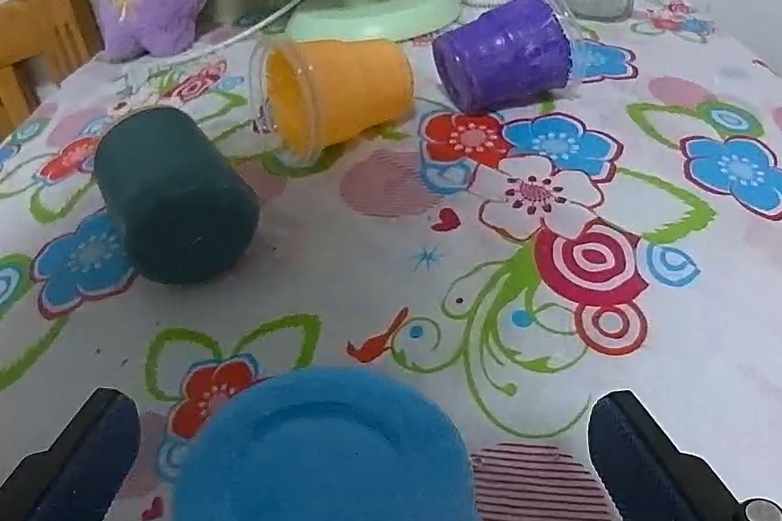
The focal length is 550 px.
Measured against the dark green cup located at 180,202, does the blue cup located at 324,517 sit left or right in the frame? Right
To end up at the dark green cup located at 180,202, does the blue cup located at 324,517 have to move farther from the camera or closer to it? Farther
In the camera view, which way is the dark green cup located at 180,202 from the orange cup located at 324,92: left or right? Left
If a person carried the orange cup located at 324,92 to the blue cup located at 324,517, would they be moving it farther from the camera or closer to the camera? Closer
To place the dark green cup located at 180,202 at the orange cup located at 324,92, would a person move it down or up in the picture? Up
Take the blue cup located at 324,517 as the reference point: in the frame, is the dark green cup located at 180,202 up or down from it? Up
